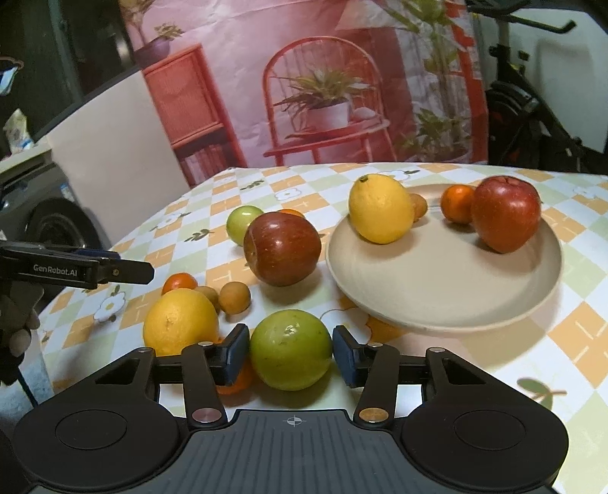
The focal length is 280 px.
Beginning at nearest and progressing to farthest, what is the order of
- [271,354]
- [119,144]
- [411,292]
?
[271,354], [411,292], [119,144]

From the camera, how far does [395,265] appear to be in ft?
0.716

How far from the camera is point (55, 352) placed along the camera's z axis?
26.2cm

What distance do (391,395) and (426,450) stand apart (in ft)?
0.076

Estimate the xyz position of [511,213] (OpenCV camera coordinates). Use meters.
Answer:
(0.154, -0.037, 0.152)

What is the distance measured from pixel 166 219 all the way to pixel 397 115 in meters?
0.846

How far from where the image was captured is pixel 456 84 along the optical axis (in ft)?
2.624

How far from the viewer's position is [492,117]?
896 millimetres

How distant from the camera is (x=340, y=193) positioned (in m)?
0.373

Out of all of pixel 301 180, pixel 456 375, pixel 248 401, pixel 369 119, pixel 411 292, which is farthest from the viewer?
pixel 369 119

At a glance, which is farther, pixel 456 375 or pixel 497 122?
pixel 497 122

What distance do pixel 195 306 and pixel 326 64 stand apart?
898 millimetres

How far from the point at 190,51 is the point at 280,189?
64.0 centimetres

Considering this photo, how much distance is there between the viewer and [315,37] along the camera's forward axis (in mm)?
685

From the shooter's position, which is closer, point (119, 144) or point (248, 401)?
point (248, 401)

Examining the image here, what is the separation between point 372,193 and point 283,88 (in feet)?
2.488

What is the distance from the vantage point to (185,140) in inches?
31.70

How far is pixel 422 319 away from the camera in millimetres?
167

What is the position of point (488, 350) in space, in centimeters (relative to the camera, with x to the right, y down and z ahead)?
(11.8, 5.1, 13.5)

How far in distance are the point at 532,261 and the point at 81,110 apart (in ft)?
4.986

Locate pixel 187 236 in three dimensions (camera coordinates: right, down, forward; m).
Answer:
(-0.156, -0.043, 0.405)

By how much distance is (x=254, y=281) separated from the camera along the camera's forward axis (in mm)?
264

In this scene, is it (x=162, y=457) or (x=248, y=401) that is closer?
(x=162, y=457)
